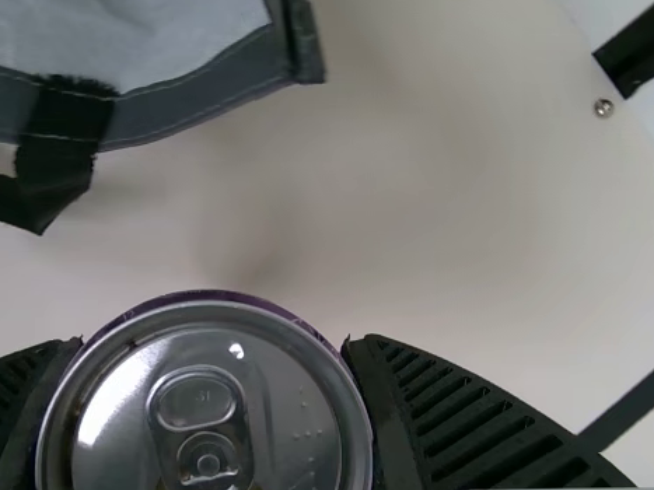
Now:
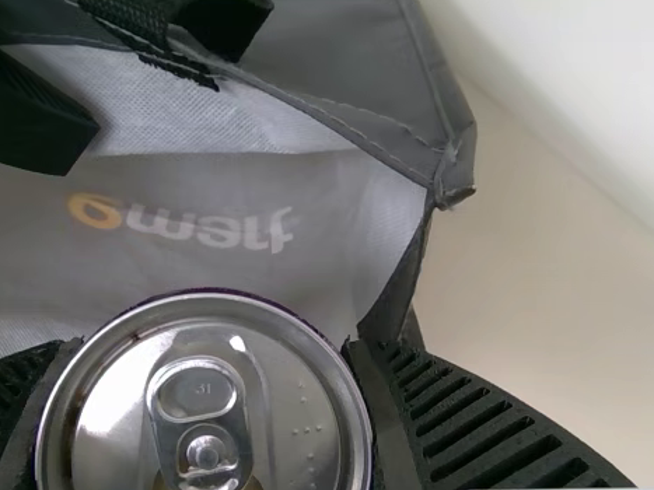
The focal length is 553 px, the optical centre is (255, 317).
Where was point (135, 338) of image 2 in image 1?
moved
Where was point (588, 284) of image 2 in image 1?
[480, 36]
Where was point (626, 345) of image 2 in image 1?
[505, 103]
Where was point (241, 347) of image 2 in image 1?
moved
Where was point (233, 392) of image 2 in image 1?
moved
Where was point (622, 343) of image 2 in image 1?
[501, 102]
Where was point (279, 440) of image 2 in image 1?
moved
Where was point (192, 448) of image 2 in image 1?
moved
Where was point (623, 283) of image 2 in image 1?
[514, 40]
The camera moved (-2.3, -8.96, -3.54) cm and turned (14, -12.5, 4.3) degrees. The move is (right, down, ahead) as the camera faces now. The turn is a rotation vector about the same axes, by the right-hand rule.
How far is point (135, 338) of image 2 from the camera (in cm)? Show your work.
Match in image 1: it moved, so can't triangulate
Depth ≈ 9.3 cm
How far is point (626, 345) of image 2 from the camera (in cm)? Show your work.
Match in image 1: (505, 103)
Lens distortion: small
Corrected for the turn = (505, 103) rotated by (-14, 12.5, -4.3) degrees = (630, 208)
Parallax in y = 208 − 345 = -137 px
Pixels from centre = 208 − 317 = -109 px
Depth = (focal length × move down − pixels from centre × move ahead) / parallax = (553 × (-8.96) − (-109) × (-3.54)) / (-137) = (-4954.88 − 385.86) / (-137) = -5340.74 / (-137) = 39.0 cm
